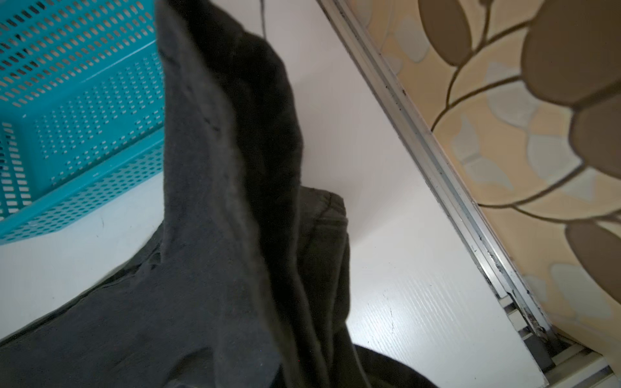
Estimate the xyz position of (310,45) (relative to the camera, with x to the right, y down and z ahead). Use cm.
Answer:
(-0.8, -20.3, 32.9)

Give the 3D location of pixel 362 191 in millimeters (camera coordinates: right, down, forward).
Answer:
(63, 3, 293)

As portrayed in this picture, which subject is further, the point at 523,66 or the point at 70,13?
the point at 70,13

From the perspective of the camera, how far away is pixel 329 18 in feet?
1.113

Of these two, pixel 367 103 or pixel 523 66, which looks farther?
pixel 367 103

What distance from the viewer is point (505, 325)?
0.260 metres

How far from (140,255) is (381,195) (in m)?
0.327

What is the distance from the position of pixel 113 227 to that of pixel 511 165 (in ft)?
1.688

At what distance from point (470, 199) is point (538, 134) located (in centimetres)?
13.9

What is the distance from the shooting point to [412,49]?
301mm

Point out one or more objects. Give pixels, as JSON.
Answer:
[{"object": "hem", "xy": [331, 208]}]

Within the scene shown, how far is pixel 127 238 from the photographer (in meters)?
0.302

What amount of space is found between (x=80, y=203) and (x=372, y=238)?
0.367 meters

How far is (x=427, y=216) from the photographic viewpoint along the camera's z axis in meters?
0.283

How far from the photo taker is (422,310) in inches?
10.55

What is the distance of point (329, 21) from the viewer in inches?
13.30

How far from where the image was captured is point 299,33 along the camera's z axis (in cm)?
33.3

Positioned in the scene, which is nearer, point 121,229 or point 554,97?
point 554,97
